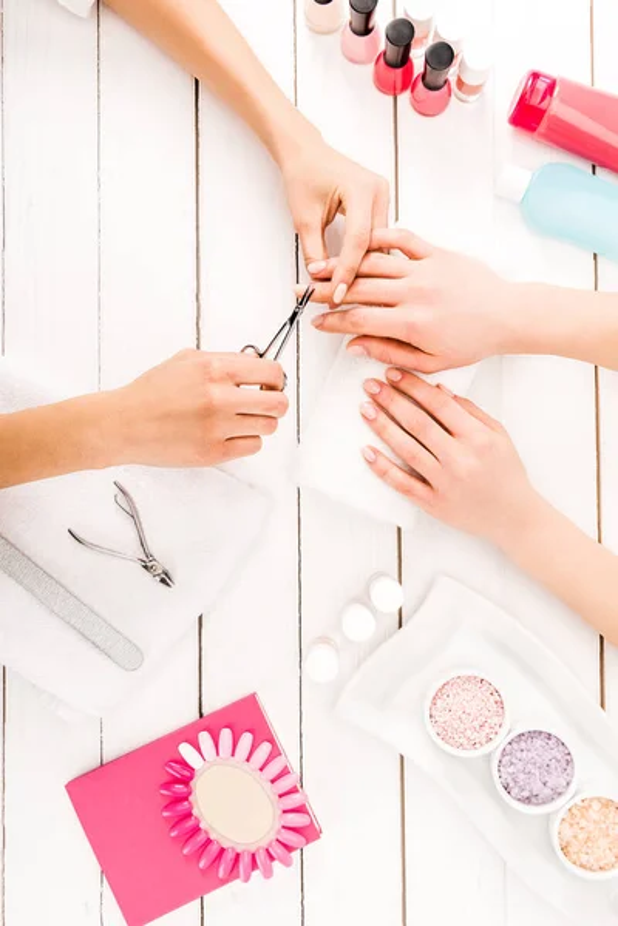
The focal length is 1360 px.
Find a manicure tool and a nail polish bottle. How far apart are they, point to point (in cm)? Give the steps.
Manicure tool: pixel (142, 540), depth: about 114.1 cm
Nail polish bottle: pixel (396, 59), depth: about 113.3 cm
Offset across the image: about 45.4 cm
Depth offset = 114.1 - 113.3 = 0.8 cm
Straight-line distance = sqrt(offset across the image^2 + depth offset^2) = sqrt(45.4^2 + 0.8^2) = 45.4 cm
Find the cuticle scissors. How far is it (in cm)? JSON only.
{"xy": [281, 331], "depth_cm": 113.8}
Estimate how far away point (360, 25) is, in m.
1.135
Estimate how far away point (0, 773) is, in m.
1.187
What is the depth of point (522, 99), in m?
1.156
